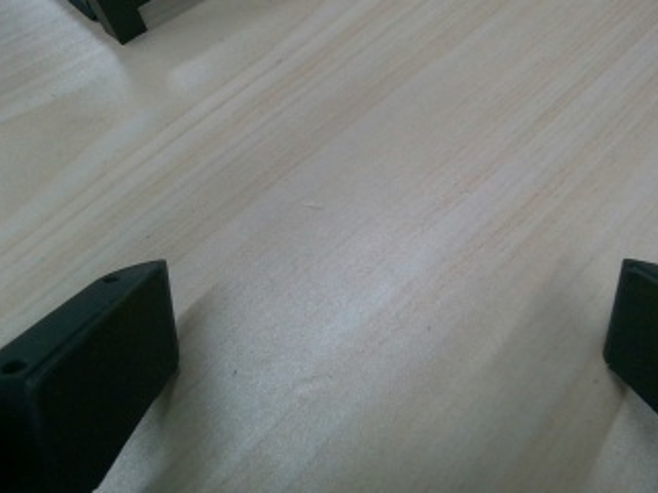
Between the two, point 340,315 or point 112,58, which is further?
point 112,58

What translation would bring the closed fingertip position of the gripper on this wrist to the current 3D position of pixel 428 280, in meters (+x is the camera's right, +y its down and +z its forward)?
(0.018, 0.003, 0.029)

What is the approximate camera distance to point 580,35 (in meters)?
0.192

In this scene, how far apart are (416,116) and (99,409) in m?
0.148

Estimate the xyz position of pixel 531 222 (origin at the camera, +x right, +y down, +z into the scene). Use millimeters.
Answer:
(69, -8, 148)

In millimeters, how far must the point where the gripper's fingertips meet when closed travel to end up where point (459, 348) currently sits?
38

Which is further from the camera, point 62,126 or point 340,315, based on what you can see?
point 62,126

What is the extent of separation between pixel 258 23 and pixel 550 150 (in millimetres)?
147

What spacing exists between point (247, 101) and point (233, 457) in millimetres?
137

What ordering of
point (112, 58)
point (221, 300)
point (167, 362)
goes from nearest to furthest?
point (167, 362) < point (221, 300) < point (112, 58)

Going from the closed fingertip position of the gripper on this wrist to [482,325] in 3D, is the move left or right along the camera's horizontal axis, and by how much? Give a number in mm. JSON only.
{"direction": "right", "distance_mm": 32}

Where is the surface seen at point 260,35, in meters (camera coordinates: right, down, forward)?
(-0.032, -0.099, 0.211)

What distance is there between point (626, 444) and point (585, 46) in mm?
164

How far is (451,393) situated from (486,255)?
0.152ft

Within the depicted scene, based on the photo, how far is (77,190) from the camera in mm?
175

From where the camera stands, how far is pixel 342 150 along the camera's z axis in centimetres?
17.1

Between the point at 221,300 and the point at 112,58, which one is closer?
the point at 221,300

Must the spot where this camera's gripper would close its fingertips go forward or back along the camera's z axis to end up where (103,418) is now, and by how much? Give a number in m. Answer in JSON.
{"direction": "back", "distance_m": 0.039}

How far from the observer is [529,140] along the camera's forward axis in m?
0.166

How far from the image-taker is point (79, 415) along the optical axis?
0.068 metres

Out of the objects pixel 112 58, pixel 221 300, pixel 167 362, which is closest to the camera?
pixel 167 362

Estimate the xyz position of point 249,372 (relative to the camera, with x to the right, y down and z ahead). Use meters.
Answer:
(-0.023, 0.037, 0.133)

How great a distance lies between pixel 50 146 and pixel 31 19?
0.315ft

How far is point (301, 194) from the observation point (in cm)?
16.3

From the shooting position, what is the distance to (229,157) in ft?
0.575

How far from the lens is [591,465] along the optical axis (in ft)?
0.367

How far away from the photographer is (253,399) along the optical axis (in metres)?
0.129
